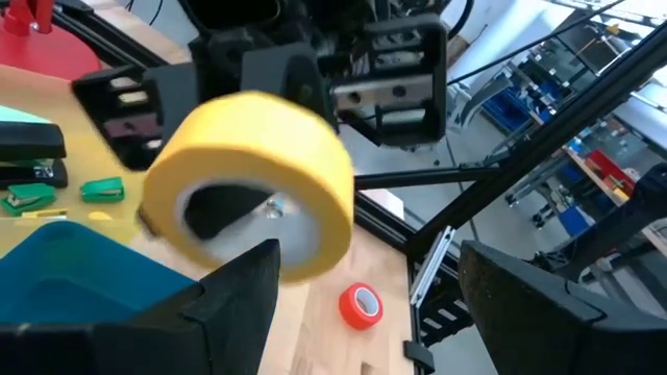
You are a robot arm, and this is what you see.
Q: How much extra distance from the camera does the spot at x=443, y=181 have compared with the spot at x=491, y=317?
A: 46.8cm, approximately.
Q: What's the range from the camera to the spot at x=584, y=73?
A: 417.0cm from the camera.
Q: Can you tell how far the spot at x=388, y=323 is from the camera?
A: Approximately 50.1cm.
Q: am i right that the spot at x=621, y=82 is further from camera than the spot at x=458, y=289
(Y/N)
A: N
Q: How far away does the spot at x=363, y=77 sit from the point where this was shot?
A: Approximately 15.2cm.
